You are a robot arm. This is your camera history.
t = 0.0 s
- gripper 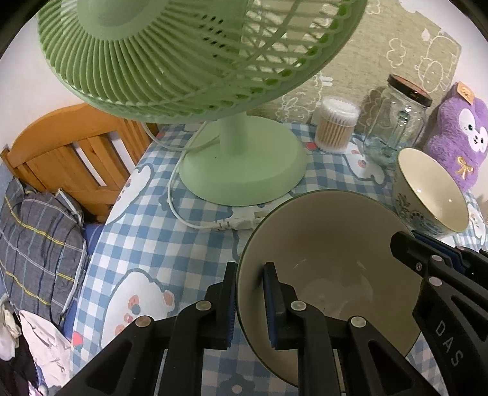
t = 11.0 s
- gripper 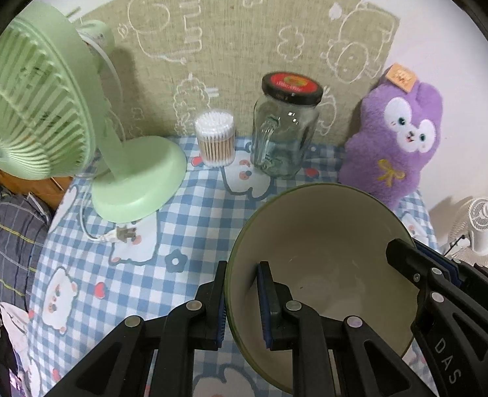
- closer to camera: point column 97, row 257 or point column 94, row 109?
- point column 94, row 109
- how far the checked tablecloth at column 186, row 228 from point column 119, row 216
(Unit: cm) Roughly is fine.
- about 10 cm
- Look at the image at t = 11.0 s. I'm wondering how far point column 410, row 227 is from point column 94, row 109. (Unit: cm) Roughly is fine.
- about 42 cm
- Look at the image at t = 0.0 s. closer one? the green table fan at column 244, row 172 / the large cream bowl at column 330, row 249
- the large cream bowl
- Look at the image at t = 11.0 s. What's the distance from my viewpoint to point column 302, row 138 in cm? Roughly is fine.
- about 22 cm
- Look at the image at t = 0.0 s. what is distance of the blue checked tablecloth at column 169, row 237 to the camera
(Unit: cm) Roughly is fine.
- about 19 cm
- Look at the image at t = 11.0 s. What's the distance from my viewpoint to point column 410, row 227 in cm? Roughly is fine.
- about 24 cm
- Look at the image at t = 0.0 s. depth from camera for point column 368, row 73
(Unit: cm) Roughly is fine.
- about 21 cm
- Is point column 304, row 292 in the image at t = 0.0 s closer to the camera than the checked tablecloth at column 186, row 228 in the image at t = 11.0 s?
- yes
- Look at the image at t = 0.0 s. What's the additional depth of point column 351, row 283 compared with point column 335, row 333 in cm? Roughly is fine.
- about 7 cm
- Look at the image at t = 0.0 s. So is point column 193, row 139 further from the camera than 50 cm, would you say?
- no
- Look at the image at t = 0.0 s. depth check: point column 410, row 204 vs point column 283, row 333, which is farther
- point column 410, row 204
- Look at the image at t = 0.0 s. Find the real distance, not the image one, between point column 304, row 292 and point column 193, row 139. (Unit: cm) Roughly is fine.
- about 23 cm
